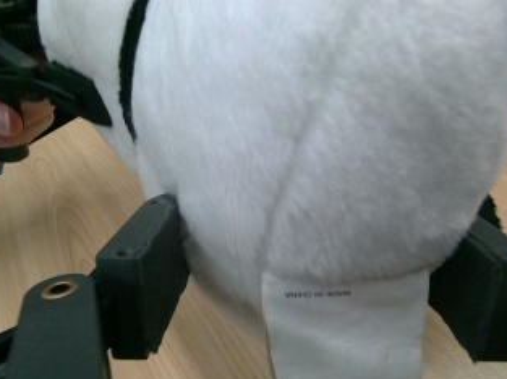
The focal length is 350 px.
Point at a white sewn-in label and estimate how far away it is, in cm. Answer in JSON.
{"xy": [342, 327], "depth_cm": 7.6}
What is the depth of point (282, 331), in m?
0.077
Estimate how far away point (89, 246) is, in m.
0.302
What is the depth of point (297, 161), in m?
0.079
